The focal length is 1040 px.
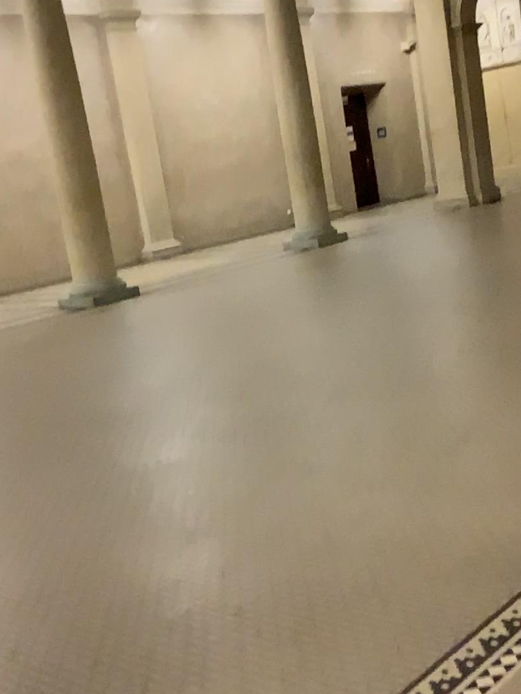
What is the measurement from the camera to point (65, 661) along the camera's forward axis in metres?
3.27

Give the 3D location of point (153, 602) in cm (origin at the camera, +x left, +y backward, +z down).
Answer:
(36, -359, 87)

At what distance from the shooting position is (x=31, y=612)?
3696mm

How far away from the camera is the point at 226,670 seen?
3.02 meters

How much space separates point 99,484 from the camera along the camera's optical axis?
16.5ft

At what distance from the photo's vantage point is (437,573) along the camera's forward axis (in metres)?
3.42

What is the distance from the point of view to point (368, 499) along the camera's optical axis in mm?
4229

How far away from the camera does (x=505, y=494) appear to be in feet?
13.3

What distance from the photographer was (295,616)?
3.28 m

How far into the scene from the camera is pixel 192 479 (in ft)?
16.0
